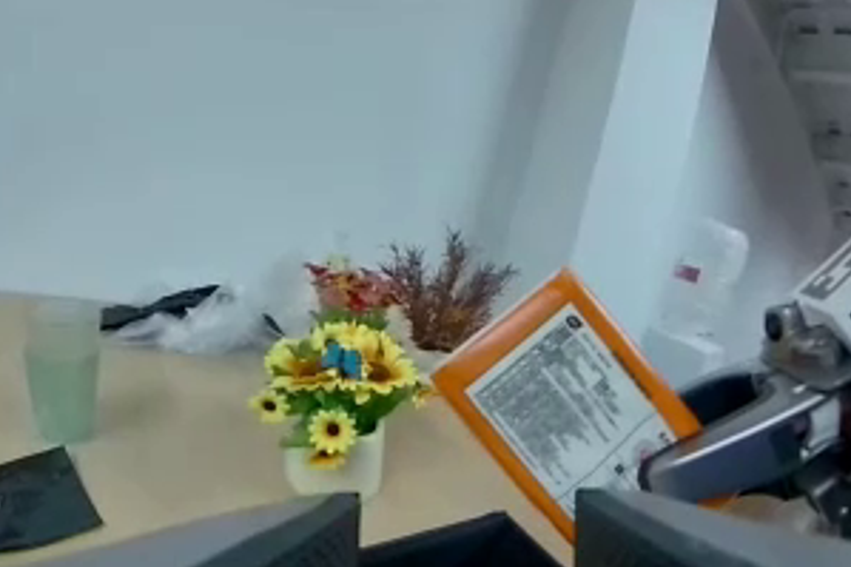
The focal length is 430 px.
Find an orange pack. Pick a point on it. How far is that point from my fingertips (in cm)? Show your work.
Where the fingertips would meet: pixel (500, 491), depth ≈ 11.0 cm
Orange pack: pixel (547, 388), depth ≈ 20.0 cm
Forward = object depth - fingertip depth = 20.0 - 11.0 = 9.0 cm
Right of the fingertips ≈ 2.8 cm
Down from the fingertips ≈ -0.8 cm
Distance = √(forward² + right² + down²) = √(9.0² + 2.8² + (-0.8)²) = 9.5 cm
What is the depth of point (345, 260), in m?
0.974
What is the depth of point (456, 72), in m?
1.080
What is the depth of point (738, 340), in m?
3.115
